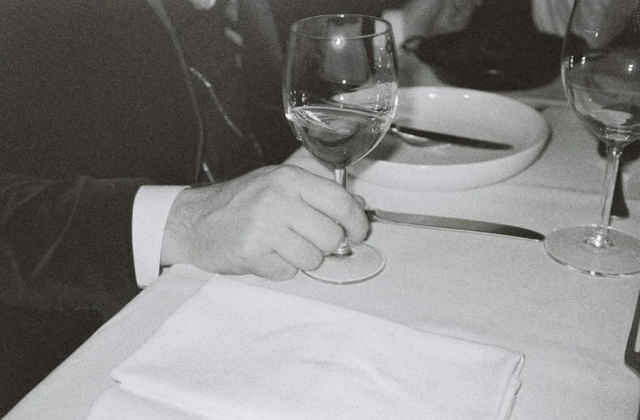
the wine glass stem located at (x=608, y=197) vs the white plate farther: The white plate.
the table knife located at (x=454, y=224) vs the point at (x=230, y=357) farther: The table knife located at (x=454, y=224).
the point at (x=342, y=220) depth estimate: 623 mm.
